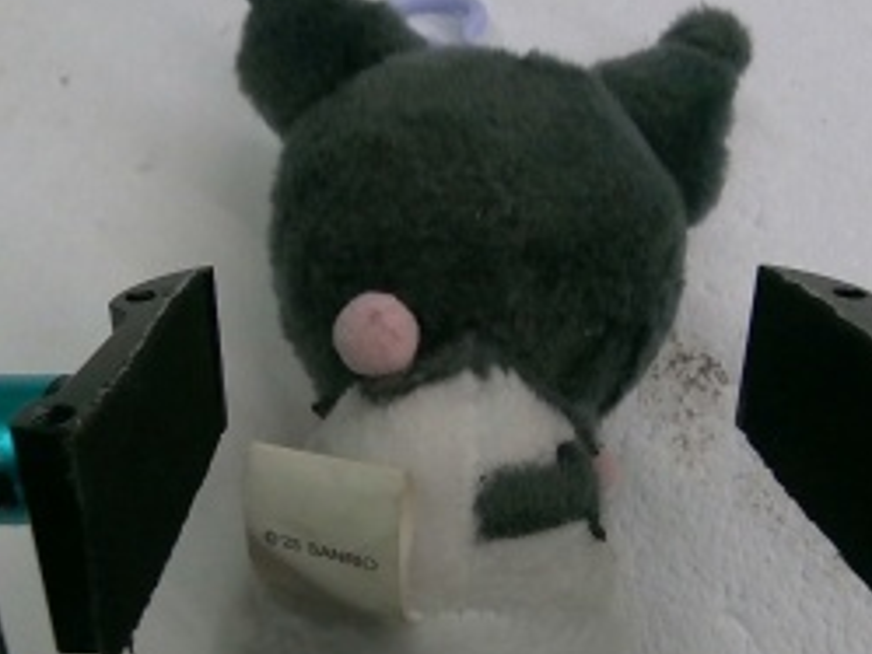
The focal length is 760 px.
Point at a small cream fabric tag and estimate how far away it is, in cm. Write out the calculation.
Pixel: (327, 508)
Edge pixels: (248, 515), (406, 545)
Apparent size = √((406 - 248)² + (545 - 515)²) = 161 px
Real size ≈ 1.6 cm
Depth = focal length · real size / apparent size = 760 · 1.6 / 161 = 7.6 cm
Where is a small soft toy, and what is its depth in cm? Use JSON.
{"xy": [499, 183], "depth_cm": 9.5}
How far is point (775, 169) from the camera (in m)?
0.152
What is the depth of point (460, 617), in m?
0.076
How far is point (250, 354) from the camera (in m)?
0.139
